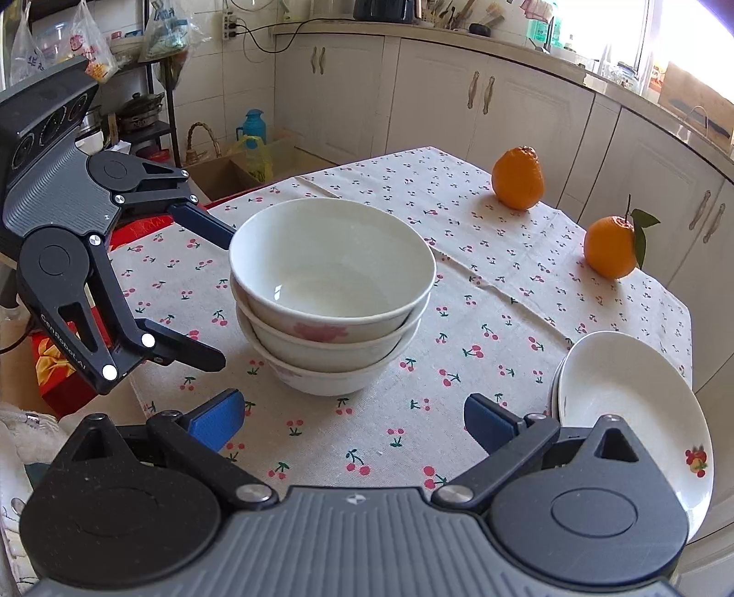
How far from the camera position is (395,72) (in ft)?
3.567

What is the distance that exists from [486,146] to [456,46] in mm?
381

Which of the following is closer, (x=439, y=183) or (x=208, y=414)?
(x=208, y=414)

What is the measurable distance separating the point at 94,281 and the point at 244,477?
142 millimetres

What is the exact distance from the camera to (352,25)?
3.408 feet

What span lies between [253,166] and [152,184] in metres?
1.229

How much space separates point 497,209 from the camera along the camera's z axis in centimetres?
43.8

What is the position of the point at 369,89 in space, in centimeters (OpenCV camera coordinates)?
(5.9, -94.6, 121.4)

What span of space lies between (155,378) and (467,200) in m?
0.430

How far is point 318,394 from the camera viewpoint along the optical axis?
195 mm

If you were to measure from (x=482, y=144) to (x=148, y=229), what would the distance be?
1.049 m

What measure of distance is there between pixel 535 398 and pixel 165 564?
25.7cm

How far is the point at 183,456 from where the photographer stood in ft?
0.223

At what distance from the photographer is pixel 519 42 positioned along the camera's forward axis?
100.7cm

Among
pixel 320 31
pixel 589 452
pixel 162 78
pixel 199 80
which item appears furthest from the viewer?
pixel 199 80

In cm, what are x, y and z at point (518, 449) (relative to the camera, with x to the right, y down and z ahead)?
(4.0, 3.3, 7.3)

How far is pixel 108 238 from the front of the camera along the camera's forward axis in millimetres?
150

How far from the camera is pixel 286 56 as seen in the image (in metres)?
1.401

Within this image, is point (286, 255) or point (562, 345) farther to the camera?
point (562, 345)

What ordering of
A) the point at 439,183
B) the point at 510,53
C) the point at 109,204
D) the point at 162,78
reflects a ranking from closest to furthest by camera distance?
the point at 109,204 → the point at 439,183 → the point at 510,53 → the point at 162,78

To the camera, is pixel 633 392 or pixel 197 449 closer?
pixel 197 449

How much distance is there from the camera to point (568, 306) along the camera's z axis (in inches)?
12.20

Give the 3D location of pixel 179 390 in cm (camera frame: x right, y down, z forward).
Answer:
(-11.7, 5.0, 20.4)
